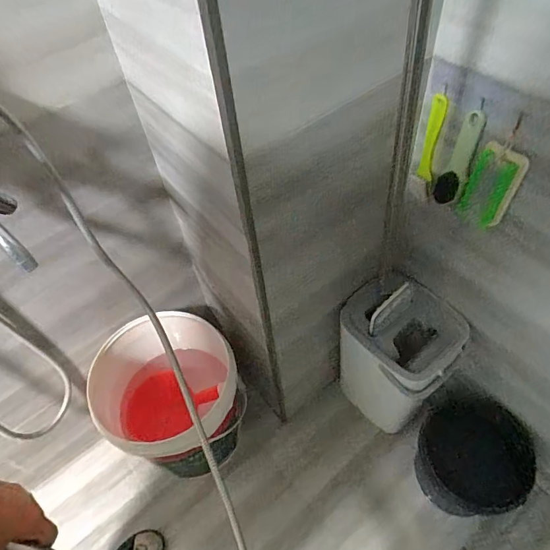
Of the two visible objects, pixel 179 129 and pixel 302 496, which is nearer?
pixel 179 129

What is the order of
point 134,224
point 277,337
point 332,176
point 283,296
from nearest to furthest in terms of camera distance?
point 332,176 → point 134,224 → point 283,296 → point 277,337

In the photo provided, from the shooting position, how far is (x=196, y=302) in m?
1.169

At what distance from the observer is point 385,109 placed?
64.1 centimetres

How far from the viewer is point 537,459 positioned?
1.006m

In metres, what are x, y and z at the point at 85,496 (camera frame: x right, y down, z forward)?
(-0.495, 0.578, 1.124)

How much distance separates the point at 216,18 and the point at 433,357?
72.2 cm

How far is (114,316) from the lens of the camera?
38.39 inches

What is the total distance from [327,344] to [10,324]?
28.22 inches

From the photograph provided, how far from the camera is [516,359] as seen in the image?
98.1 centimetres

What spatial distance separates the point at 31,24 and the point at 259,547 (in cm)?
116.9

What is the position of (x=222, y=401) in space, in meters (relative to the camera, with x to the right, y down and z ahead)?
(-0.113, 0.273, 0.931)

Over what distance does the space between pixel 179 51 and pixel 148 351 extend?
2.433 ft

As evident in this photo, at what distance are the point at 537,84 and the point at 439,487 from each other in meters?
0.932

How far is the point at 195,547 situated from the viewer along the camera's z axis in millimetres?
1051

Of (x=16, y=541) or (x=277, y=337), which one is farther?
(x=277, y=337)

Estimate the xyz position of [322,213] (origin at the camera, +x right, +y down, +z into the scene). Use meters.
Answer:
(0.091, -0.116, 0.821)

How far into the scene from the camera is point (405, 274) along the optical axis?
0.933 m

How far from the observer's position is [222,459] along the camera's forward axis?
1142 mm

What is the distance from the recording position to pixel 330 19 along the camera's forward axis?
552 mm

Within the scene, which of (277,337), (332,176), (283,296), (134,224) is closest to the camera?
(332,176)

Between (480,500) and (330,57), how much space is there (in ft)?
3.429

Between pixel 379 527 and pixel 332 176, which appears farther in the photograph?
pixel 379 527
